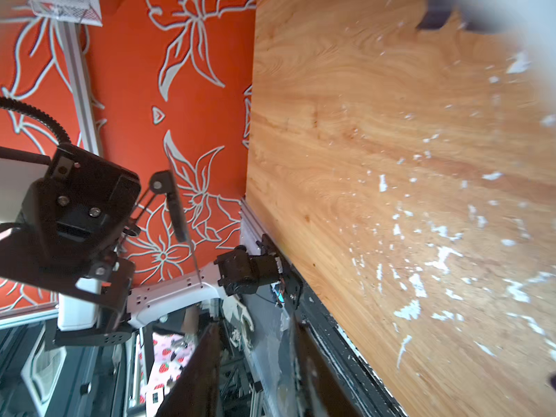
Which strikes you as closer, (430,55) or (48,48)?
(430,55)

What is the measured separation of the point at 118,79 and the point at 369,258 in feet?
2.19

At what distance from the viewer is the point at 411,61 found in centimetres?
25.3

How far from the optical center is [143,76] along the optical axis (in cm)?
56.2

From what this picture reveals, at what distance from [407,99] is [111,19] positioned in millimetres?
645

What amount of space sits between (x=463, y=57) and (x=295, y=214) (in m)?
0.33

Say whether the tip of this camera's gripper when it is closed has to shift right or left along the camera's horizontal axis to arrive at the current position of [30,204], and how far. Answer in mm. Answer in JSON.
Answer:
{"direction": "left", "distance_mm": 153}

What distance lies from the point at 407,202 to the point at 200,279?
0.40m

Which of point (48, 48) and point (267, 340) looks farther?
point (267, 340)

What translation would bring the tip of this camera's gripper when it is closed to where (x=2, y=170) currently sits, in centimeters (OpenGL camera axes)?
(-19.4, 7.4, -5.5)

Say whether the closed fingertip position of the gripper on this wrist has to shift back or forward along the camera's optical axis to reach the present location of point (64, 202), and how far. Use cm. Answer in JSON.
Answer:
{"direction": "forward", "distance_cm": 5.6}

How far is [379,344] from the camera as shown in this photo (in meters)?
0.33

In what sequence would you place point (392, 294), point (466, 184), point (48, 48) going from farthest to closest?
1. point (48, 48)
2. point (392, 294)
3. point (466, 184)

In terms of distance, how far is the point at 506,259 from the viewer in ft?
0.68

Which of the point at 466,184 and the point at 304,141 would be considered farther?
the point at 304,141

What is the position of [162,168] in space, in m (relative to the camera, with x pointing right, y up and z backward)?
(-0.349, 0.114, -0.668)

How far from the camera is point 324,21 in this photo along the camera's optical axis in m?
0.36

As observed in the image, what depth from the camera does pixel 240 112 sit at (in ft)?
2.31

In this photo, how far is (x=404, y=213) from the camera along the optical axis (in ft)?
0.91

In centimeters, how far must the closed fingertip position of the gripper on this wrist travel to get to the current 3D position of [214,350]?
1.9

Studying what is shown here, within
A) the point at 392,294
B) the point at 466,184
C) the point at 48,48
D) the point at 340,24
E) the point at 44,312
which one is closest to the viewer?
the point at 466,184

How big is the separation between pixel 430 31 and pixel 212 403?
31.5cm

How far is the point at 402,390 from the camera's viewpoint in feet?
0.99

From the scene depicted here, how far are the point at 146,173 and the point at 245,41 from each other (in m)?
0.45

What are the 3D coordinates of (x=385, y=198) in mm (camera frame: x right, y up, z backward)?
(127, 12, -295)

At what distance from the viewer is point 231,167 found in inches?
29.97

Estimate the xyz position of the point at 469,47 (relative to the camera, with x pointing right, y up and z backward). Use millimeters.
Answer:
(159, 126, -210)
